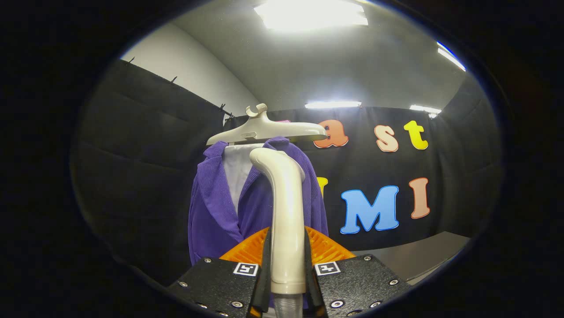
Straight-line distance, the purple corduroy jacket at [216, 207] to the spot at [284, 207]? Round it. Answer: 23 centimetres.
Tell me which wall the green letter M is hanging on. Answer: The M is blue, on the black-draped back wall.
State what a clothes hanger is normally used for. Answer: A clothes hanger is normally used for hanging up garments so they keep their shape and don't crease.
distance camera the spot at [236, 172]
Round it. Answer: 33 centimetres.
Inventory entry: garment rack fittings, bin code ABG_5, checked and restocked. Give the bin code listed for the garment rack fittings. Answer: The bin code listed for the garment rack fittings is ABG_5.
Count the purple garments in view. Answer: There is one purple garment in view.
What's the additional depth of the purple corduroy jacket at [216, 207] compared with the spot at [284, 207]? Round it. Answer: 16 centimetres.
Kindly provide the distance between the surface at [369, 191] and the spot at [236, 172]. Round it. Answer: 71 centimetres.
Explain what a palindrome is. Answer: A palindrome is a word or phrase that reads the same forwards and backwards, such as "level".
